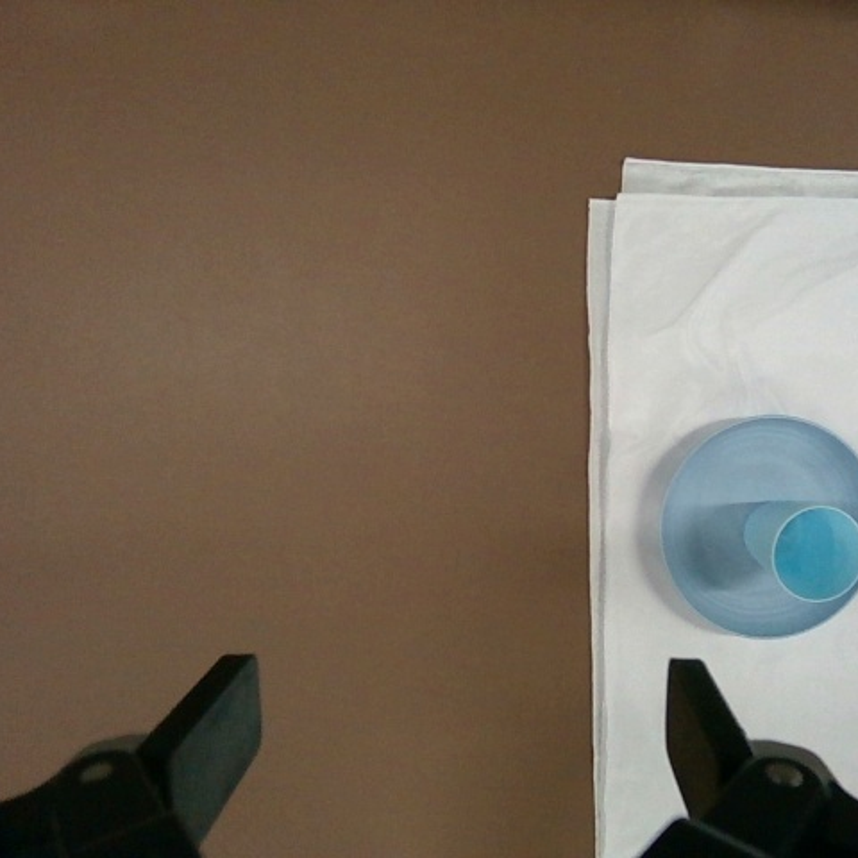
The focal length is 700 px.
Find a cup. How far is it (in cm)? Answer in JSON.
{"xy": [808, 544], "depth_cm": 59.0}
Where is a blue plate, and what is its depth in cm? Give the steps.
Pixel: (760, 460)
Edges: (770, 417), (770, 637)
Apparent size = 637 - 417 = 220 px
Real size ≈ 19.7 cm
Depth = focal length * real size / apparent size = 700 * 19.7 / 220 = 62.7 cm
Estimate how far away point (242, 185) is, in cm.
59.5
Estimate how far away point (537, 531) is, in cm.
62.1
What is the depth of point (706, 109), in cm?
60.6
